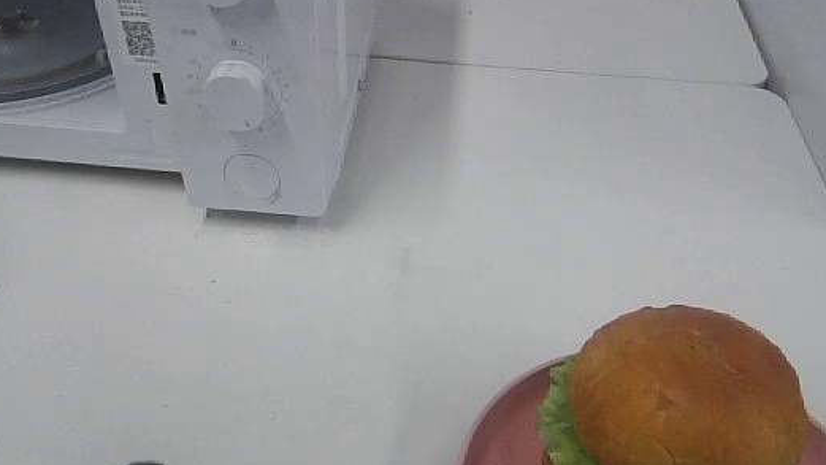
**Question:** To decrease the gap between the small round button @ column 252, row 175 and the burger by moving only the small round button @ column 252, row 175, do I sweep it right or left in the image?
**Answer:** right

**Question:** In top-left-origin pixel coordinates, would checking whether the y of the small round button @ column 252, row 175 exceeds the y of the burger return true?
**Answer:** no

**Question:** Moving straight at a fixed speed, which of the burger or the small round button @ column 252, row 175 would take the camera more seconds to touch?
**Answer:** the small round button

**Question:** If someone denied that the burger is nearer the camera than the small round button @ column 252, row 175, would they be wrong or right?
**Answer:** wrong

**Question:** In a left-right mirrored copy of the photo, which side of the burger is the small round button @ column 252, row 175 on, right or left?
**Answer:** right

